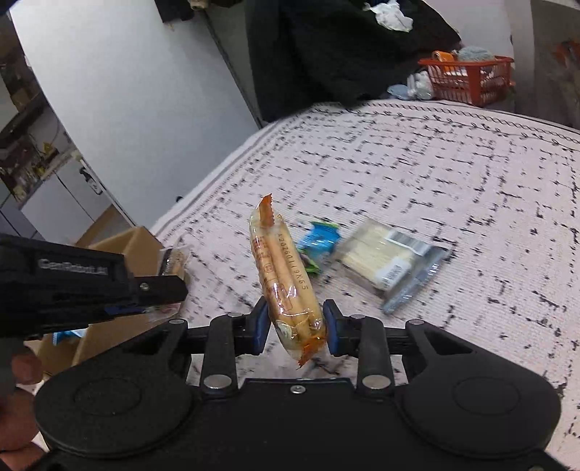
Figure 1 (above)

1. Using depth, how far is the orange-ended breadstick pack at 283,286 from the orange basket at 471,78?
42.1 cm
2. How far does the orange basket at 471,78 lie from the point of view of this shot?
29.7 cm
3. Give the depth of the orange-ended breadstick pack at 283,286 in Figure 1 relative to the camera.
12.4 cm
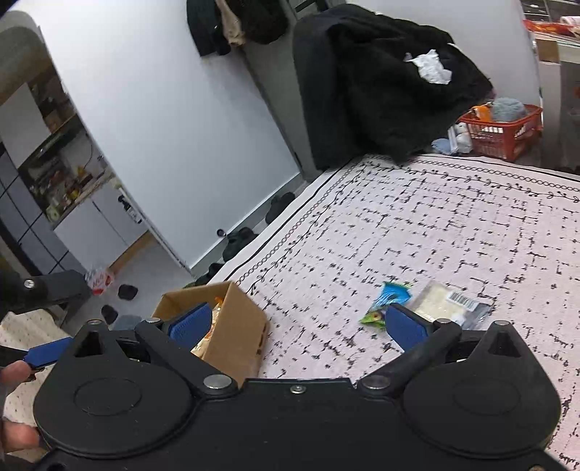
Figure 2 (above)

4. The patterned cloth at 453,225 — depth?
32.4 cm
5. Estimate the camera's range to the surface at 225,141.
132.4 cm
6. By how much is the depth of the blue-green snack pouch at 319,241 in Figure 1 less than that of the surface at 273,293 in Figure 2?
17.9 cm
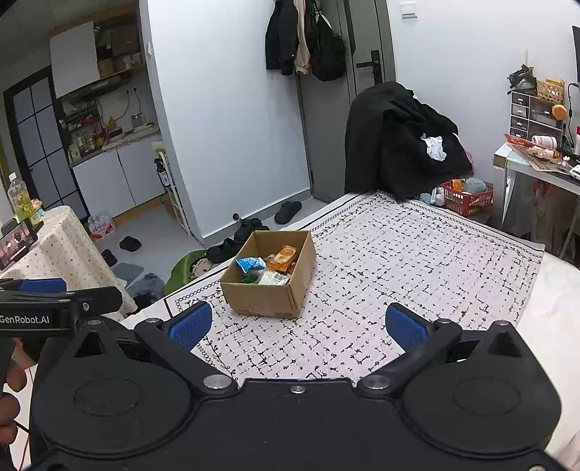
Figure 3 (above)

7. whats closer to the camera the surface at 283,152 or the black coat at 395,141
the black coat at 395,141
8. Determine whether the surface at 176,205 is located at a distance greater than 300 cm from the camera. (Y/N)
N
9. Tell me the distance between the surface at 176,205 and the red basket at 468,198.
173.3 cm
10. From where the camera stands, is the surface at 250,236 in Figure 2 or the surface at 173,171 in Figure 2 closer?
the surface at 173,171 in Figure 2
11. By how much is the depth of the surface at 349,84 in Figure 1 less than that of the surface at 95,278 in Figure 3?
35.1 cm
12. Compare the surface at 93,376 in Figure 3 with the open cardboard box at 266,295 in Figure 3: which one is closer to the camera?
the surface at 93,376 in Figure 3
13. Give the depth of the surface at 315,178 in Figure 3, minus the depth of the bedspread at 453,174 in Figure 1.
168.5 cm
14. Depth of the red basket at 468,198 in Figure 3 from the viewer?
69.3 cm
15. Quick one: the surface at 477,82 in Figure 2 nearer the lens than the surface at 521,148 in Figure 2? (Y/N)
N
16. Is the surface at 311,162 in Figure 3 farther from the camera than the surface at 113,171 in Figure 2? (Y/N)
Y
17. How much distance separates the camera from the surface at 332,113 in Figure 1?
44.0 cm
